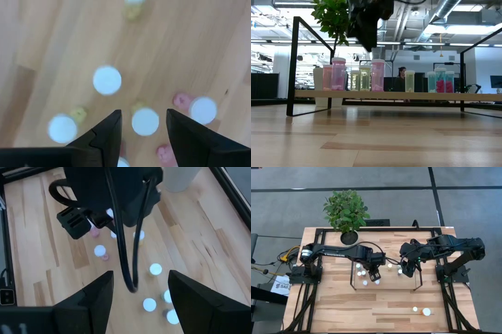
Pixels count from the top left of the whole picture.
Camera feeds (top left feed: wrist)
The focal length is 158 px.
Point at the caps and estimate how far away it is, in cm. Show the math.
Position in the image: (145, 121)
Opposite edges: (131, 119), (159, 119)
Size in the image = 159 − 131 = 28 px
Physical size ≈ 2.7 cm
Depth = focal length × physical size / size in the image = 158 × 2.7 / 28 = 15.2 cm
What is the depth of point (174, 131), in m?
0.090
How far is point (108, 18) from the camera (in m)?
0.199
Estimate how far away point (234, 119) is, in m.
0.270
